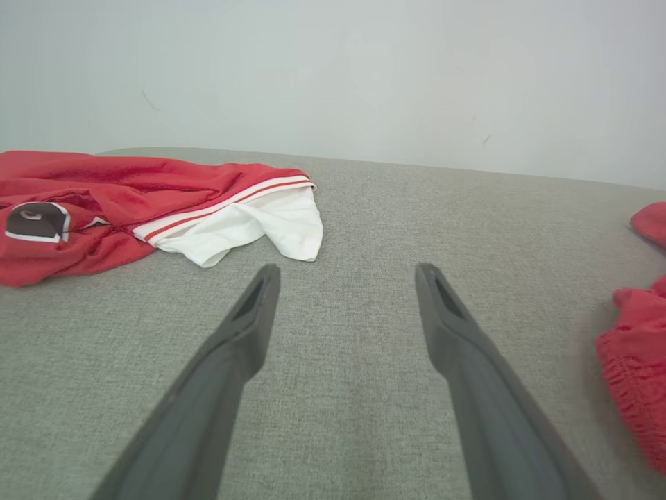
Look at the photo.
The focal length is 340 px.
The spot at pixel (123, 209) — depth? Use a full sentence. The spot at pixel (123, 209) sits 25 cm from the camera.
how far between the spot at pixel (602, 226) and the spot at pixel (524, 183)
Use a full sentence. The distance of the spot at pixel (602, 226) from the spot at pixel (524, 183) is about 11 cm.
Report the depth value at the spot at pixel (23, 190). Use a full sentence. From where the picture was taken, the spot at pixel (23, 190) is about 24 cm away.
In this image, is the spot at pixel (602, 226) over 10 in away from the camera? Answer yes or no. yes
